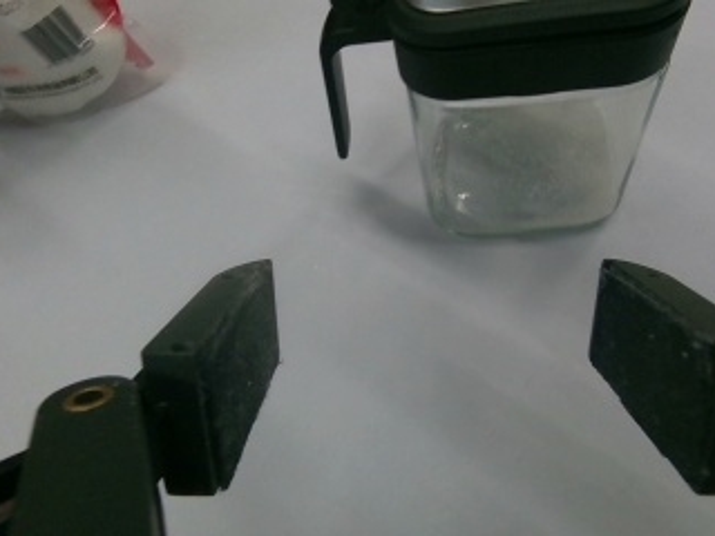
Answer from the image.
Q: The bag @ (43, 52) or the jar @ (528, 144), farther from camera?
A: the bag
